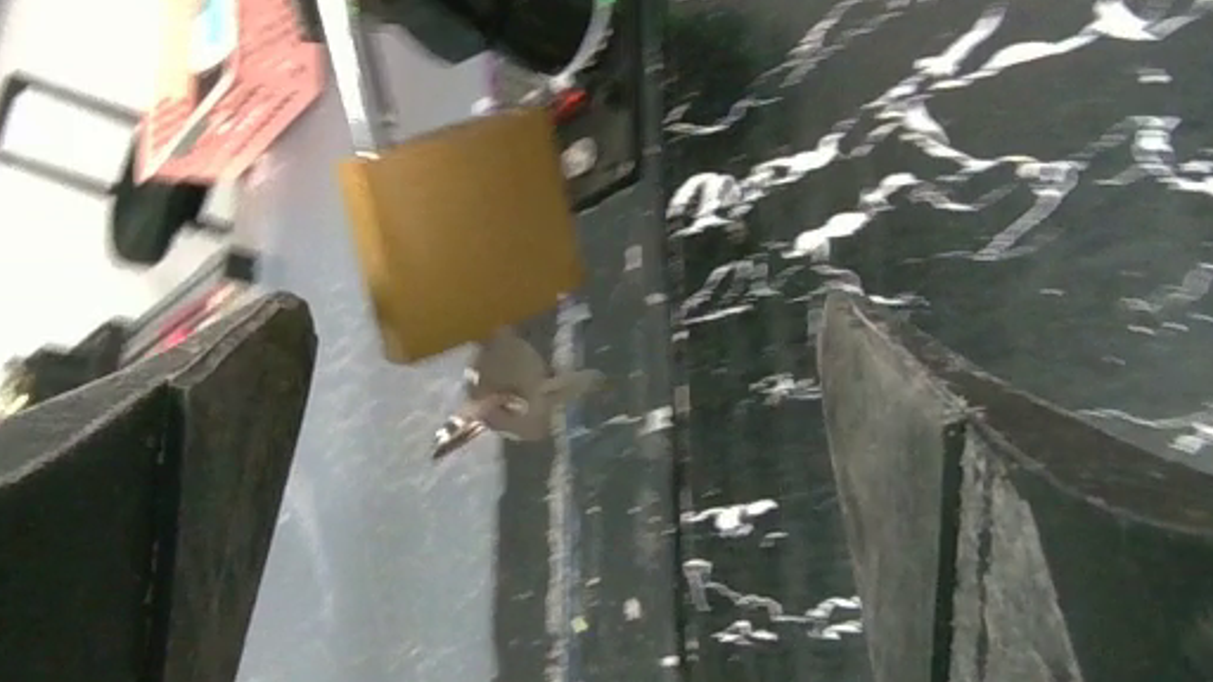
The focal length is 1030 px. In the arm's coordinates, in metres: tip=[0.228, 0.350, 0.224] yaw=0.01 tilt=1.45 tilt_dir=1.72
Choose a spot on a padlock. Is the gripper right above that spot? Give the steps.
Padlock: pixel (456, 195)
Spot straight below the gripper: (1174, 507)
Gap right in the picture: about -0.006 m
Gap up in the picture: about 0.016 m
Picture right, in the arm's axes = (cos(yaw), sin(yaw)) = (cos(0.01), sin(0.01)) = (1.000, 0.010)
Picture up, in the arm's axes = (-sin(yaw), cos(yaw)) = (-0.010, 1.000)
Move = gap right * picture right + gap up * picture up = -0.006 * (1.000, 0.010) + 0.016 * (-0.010, 1.000) = (-0.006, 0.016) m
Target = tip + move = (0.228, 0.350) + (-0.006, 0.016) = (0.222, 0.366) m
Distance to move = sqrt((-0.006)^2 + 0.016^2) = 0.017 m
Lined up (within 0.02 m)? 0.017 < 0.02, so yes
